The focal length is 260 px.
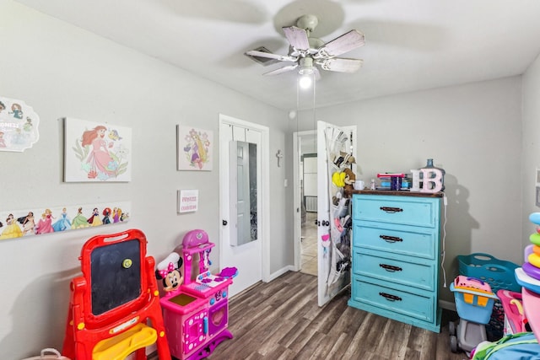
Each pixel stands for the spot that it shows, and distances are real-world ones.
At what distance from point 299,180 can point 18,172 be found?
3.04 meters

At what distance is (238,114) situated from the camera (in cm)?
307

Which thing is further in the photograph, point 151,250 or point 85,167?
point 151,250

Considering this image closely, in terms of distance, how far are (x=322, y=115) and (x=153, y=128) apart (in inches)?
92.3

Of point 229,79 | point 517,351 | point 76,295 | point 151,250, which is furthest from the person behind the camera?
point 229,79

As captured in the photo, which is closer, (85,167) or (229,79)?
(85,167)

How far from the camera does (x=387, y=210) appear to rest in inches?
105

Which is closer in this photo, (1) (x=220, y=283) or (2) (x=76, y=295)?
(2) (x=76, y=295)

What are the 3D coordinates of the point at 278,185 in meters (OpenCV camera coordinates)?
(0.11, 0.08, 3.72)

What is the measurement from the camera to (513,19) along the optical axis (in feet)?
5.35

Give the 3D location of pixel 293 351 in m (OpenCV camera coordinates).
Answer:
(0.19, 1.41, 2.14)

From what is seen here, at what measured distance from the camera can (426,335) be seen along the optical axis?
2.34 metres

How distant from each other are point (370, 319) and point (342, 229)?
937 mm

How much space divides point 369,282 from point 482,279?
0.98 m

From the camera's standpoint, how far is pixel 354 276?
2.87m

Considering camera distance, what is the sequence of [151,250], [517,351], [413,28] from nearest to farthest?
[517,351]
[413,28]
[151,250]

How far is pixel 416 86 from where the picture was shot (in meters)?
2.86

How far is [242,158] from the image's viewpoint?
10.4 ft

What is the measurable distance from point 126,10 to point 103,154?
0.94 metres

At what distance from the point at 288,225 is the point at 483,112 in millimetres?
2661

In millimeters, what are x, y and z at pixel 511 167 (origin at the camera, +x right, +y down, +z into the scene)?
(2372, -124, 2568)

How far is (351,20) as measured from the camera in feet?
5.40

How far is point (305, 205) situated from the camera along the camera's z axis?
848 centimetres
